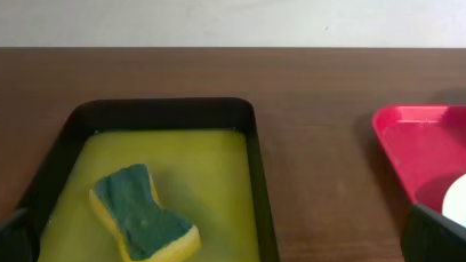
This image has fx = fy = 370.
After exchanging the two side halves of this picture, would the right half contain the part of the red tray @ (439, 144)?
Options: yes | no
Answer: no
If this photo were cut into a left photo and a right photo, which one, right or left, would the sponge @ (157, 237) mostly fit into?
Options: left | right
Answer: left
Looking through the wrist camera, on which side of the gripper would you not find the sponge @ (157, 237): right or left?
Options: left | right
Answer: right
